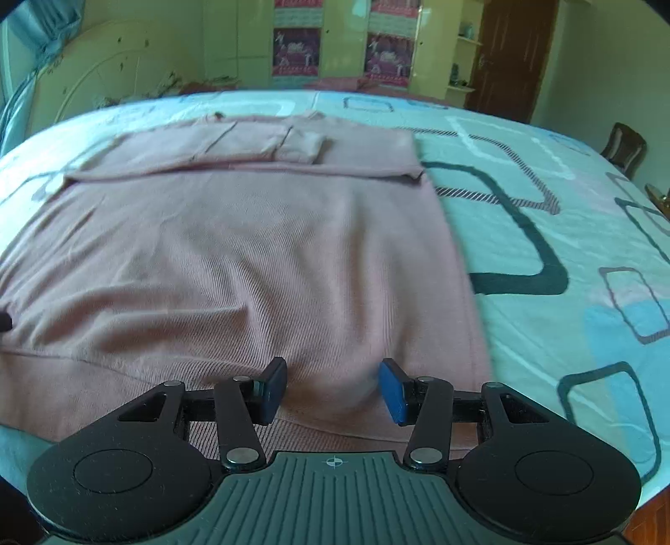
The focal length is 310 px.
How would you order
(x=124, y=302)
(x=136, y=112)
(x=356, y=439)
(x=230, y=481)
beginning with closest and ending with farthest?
(x=230, y=481), (x=356, y=439), (x=124, y=302), (x=136, y=112)

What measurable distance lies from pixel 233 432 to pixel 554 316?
24.6 centimetres

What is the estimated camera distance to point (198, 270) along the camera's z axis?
20.8 cm

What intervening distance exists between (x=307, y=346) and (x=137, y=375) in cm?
9.8

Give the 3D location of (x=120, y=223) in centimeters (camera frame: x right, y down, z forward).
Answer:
(-20.8, -6.5, 24.7)

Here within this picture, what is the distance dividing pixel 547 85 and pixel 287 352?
384.2 cm

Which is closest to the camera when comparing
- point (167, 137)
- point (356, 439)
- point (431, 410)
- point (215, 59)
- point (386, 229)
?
point (431, 410)

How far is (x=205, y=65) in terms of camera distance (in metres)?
2.000

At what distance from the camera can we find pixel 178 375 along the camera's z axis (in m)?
0.145

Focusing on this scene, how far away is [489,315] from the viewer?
0.204 m

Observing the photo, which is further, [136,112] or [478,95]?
[478,95]

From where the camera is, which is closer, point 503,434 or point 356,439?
point 503,434

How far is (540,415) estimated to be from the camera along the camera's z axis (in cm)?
6.6

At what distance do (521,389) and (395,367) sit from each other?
0.351 ft

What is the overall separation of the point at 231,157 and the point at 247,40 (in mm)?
2525

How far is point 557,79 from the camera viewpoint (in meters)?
2.072

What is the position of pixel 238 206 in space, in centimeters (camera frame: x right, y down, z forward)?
(-8.9, -7.8, 27.3)

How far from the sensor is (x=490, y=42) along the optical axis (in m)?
2.061

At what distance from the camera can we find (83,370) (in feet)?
0.454

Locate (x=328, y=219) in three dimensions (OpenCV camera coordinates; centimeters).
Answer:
(-0.5, -6.0, 26.3)

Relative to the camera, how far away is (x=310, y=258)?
0.223 metres

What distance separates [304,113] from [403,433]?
49.9 cm

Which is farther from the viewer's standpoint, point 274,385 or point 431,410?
point 274,385
